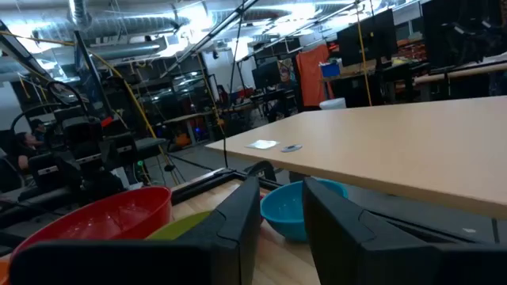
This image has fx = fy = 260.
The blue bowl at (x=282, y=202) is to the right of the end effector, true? Yes.
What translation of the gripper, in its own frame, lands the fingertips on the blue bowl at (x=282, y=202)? Right by 41 mm / down by 224 mm / forward by 330 mm.
